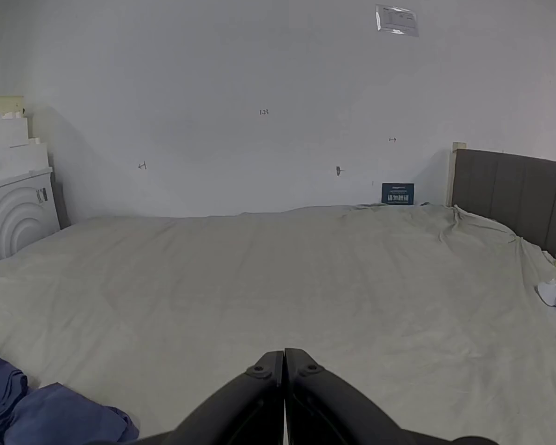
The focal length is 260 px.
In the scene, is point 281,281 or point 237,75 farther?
point 237,75

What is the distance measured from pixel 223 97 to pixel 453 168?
1157 millimetres

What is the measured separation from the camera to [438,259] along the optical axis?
61.1 cm

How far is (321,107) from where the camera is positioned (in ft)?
3.735

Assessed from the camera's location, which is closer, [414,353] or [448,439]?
[448,439]

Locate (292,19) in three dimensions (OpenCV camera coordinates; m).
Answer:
(0.059, -0.961, 1.017)

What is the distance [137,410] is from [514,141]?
1925 mm

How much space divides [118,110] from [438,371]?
1.592m

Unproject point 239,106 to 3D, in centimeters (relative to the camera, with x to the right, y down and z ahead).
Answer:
(-17.9, -53.6, 115.0)

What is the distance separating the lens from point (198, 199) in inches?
50.24

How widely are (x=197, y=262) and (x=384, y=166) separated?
3.173ft

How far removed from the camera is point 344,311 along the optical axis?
460 millimetres

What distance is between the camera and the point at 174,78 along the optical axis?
1.114m

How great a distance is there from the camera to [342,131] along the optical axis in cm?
116.4

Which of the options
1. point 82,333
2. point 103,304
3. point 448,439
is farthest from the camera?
point 103,304

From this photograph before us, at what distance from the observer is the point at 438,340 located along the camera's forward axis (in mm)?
351

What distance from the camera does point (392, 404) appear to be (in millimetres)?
259

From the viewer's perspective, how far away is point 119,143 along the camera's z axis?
1.208 m

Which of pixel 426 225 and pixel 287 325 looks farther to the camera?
pixel 426 225

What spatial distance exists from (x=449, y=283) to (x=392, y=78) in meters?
1.023

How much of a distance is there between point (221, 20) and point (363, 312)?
1.348 m

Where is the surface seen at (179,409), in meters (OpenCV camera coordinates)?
(-0.130, 0.236, 0.268)

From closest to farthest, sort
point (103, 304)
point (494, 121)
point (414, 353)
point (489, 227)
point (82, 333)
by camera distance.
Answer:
point (414, 353), point (82, 333), point (103, 304), point (489, 227), point (494, 121)
